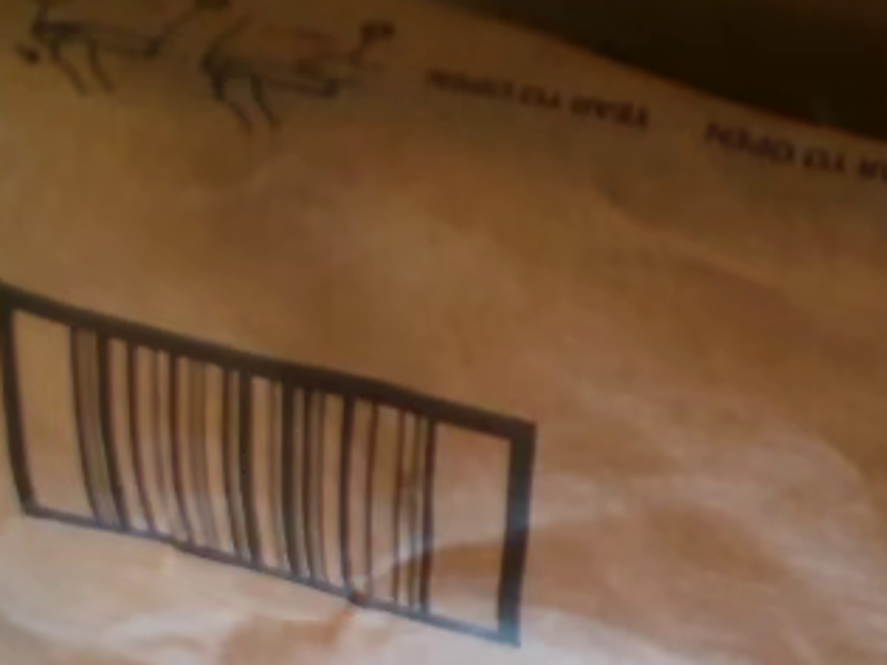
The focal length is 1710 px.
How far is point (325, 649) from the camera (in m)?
0.24
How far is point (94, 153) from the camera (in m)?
0.21
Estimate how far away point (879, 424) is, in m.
0.19
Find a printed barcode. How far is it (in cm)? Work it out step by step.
Pixel: (263, 457)
Opposite edges: (2, 397), (527, 535)
Span in pixels = sqrt((527 - 2)^2 + (535 - 397)^2) = 543 px
True span ≈ 7.4 cm
Distance = focal length * true span / span in pixels = 1710 * 7.4 / 543 = 23.3 cm
